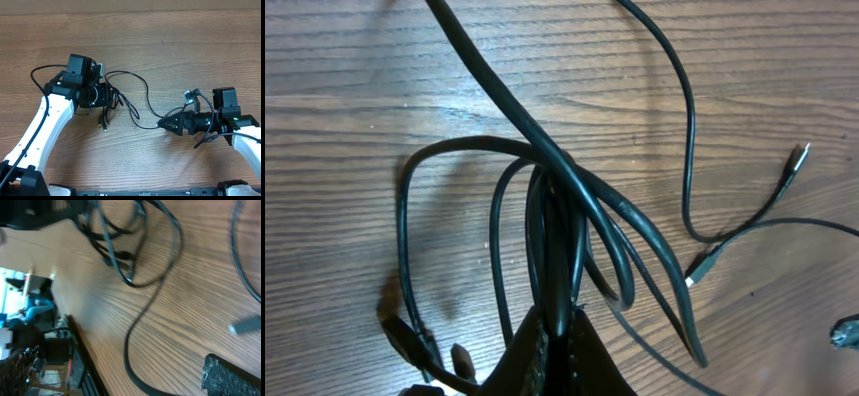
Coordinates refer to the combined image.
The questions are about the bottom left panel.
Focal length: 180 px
Query: what's the side-to-side gap from the fingers to the plug at (x=251, y=325)
A. 119 mm left B. 119 mm right
Result: B
Query: how far forward must the claw go to be level with the plug at (x=251, y=325)
A. 63 mm B. 135 mm
Result: A
